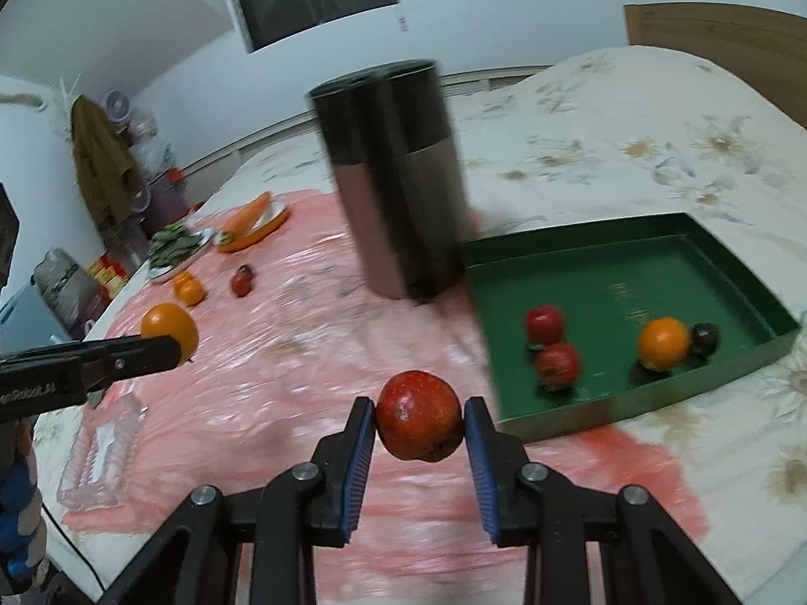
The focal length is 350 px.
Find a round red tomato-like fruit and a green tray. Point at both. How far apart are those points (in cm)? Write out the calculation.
Round red tomato-like fruit: pixel (417, 409), depth: about 10.7 cm
Green tray: pixel (617, 275), depth: about 31.0 cm
Gap across the image: about 21.5 cm
Depth gap = 31.0 - 10.7 = 20.3 cm
Total distance = sqrt(gap across the image^2 + depth gap^2) = sqrt(21.5^2 + 20.3^2) = 29.6 cm
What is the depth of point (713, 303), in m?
0.249
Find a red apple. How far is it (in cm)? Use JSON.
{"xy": [545, 323], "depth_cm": 24.6}
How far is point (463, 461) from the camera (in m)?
0.195
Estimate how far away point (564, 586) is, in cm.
4.0
